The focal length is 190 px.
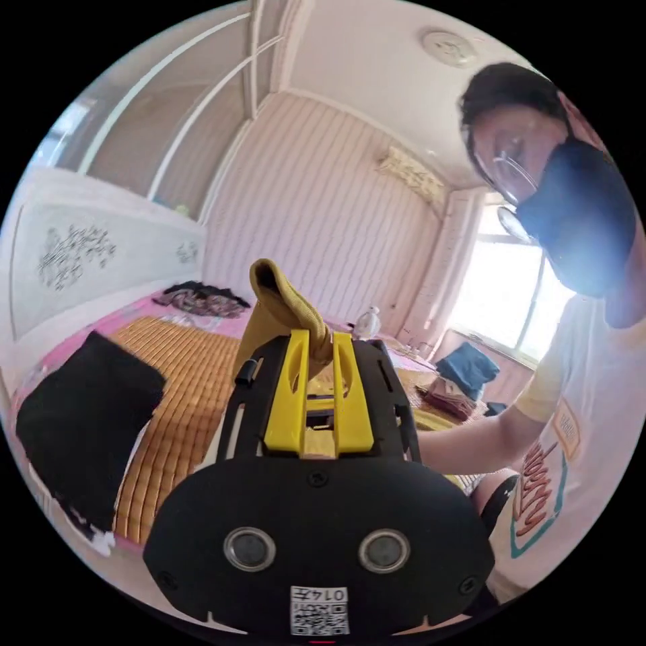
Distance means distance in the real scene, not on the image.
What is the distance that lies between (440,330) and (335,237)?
154.4cm

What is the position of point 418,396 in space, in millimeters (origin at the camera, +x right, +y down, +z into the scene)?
(485, 347, 878)

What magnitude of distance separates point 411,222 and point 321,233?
3.732 feet

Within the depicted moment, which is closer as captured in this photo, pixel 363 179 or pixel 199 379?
pixel 199 379

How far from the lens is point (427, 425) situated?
61.6cm

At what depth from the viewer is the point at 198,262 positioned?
4.712 feet

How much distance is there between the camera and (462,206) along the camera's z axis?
1.723 metres

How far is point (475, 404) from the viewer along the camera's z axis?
26.82 inches

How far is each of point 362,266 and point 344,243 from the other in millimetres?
332

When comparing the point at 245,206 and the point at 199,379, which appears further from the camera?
the point at 245,206

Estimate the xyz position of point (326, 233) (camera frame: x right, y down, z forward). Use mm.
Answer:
(20, -968, 1777)

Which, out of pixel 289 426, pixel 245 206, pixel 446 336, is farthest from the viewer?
pixel 446 336

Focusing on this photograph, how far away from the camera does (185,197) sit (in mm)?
1235

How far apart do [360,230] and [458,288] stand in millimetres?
1275

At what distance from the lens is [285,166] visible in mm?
1394

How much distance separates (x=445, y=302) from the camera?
187.4 centimetres

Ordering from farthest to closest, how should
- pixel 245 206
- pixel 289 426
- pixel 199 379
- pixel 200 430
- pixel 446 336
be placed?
pixel 446 336 → pixel 245 206 → pixel 199 379 → pixel 200 430 → pixel 289 426

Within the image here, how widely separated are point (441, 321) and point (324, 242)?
1554 mm

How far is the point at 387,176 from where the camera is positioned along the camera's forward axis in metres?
1.628

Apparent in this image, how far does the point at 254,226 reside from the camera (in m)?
1.581

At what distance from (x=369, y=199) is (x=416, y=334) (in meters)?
1.686

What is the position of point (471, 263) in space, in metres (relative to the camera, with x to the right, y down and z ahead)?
(1.752, -0.781, 1.779)

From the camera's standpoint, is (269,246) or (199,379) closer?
(199,379)
